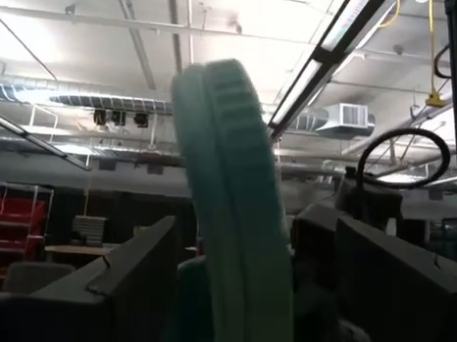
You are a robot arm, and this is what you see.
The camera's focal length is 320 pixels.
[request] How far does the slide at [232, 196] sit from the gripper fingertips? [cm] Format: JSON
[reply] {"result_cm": 3.1}
